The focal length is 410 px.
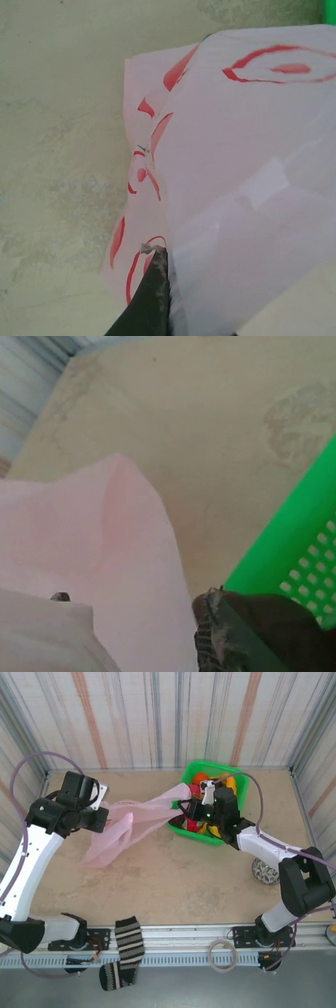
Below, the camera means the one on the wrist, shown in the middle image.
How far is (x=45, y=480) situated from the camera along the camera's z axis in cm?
57.1

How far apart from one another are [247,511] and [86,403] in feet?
1.162

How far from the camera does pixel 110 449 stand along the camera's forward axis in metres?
0.504

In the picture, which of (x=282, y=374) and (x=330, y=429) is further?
(x=282, y=374)

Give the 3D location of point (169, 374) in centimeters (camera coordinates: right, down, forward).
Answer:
(0.2, -15.9, 49.9)

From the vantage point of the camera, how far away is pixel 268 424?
1.208ft

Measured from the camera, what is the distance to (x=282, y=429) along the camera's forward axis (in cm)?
35.8

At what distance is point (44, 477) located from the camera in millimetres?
579

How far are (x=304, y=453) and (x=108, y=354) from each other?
1.344ft

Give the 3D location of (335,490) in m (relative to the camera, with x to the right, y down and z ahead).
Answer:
(0.078, -0.007, 0.201)

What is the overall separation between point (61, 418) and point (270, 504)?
0.411 m

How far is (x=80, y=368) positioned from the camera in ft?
2.216

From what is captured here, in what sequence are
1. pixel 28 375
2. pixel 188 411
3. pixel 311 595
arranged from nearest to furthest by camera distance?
pixel 311 595
pixel 188 411
pixel 28 375

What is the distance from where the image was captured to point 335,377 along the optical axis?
0.347 m

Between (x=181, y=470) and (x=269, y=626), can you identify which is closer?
(x=269, y=626)

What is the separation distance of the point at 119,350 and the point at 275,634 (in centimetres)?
55.6

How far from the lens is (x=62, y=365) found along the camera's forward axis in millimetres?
778

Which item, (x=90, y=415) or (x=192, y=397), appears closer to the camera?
(x=192, y=397)

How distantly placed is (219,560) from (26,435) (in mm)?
547

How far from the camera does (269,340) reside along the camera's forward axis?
1.367 feet

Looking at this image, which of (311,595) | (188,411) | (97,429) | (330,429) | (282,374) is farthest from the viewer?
(97,429)

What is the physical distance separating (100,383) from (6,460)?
0.255 meters

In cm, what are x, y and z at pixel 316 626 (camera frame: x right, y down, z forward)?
(5.3, 4.4, 15.7)
